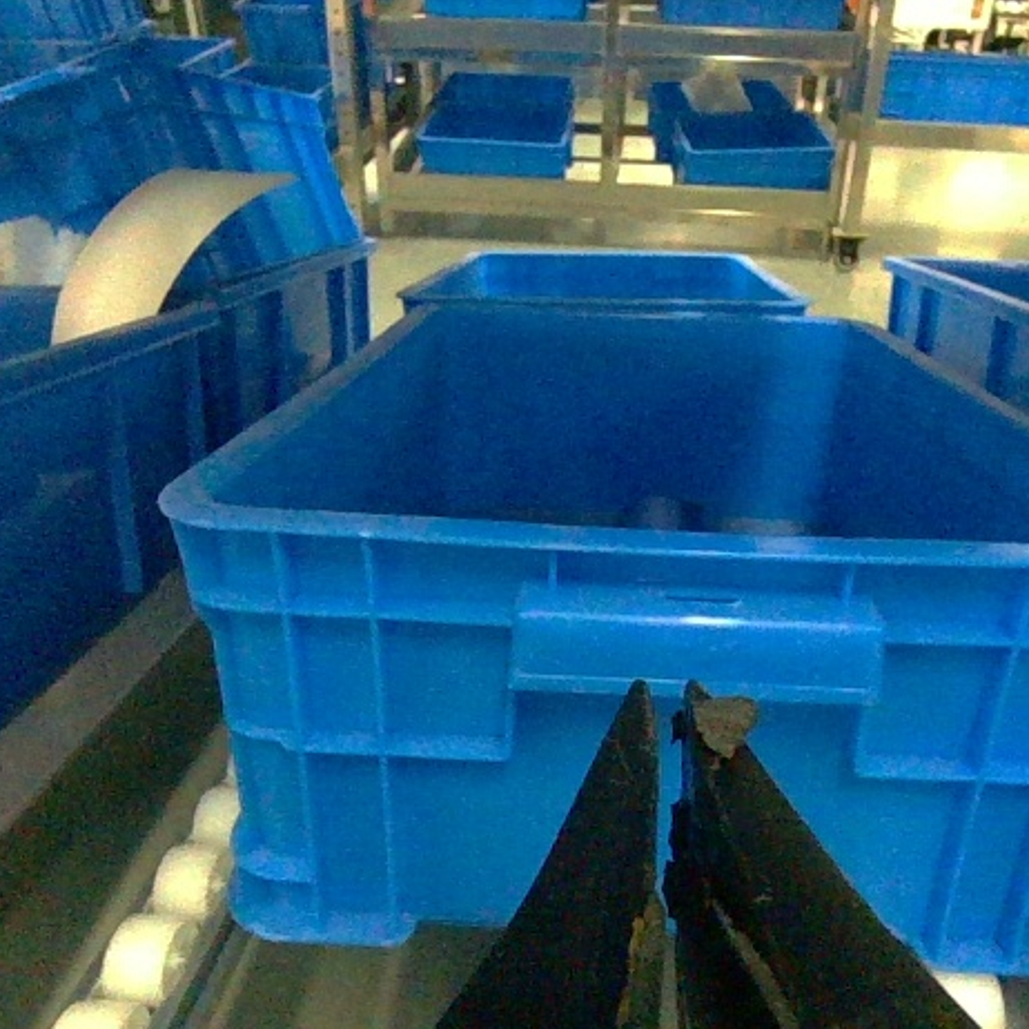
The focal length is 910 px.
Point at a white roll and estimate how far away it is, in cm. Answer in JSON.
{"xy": [145, 956], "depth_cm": 31.5}
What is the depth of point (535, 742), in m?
0.281
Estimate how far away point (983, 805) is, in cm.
28.5
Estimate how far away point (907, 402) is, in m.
0.505
